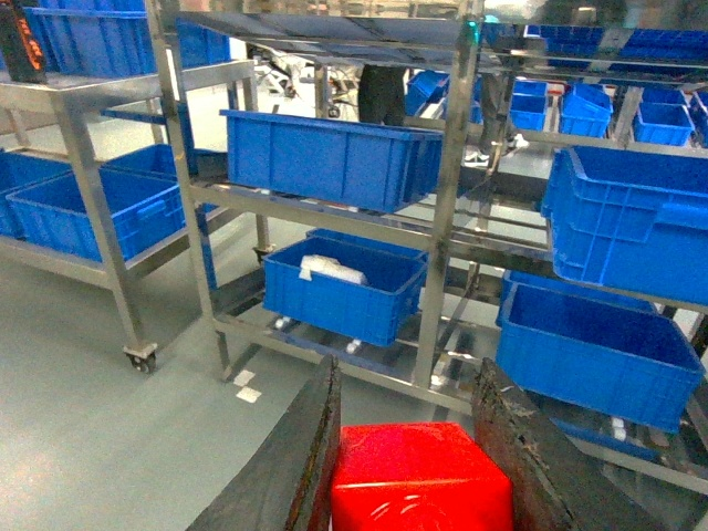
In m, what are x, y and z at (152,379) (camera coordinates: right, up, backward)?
(-0.685, -0.343, -1.464)

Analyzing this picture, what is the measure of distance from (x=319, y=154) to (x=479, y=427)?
959 mm

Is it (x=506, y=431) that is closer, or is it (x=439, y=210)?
(x=506, y=431)

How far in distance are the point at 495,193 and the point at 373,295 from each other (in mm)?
610

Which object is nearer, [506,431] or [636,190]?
[506,431]

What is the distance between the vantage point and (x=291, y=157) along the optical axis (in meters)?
1.016

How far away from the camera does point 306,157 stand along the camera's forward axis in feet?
3.278

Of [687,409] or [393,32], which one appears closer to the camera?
[393,32]

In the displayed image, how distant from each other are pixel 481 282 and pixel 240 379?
0.942m

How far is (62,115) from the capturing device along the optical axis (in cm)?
104.8

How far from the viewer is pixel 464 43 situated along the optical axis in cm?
73.2

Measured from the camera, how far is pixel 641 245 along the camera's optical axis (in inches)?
25.03

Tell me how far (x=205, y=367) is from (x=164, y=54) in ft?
3.204

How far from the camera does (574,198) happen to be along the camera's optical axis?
26.93 inches

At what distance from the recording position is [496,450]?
0.073 m

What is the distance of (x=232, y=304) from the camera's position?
1.387 metres

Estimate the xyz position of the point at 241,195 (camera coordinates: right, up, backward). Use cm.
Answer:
(-27.8, 19.2, -104.5)
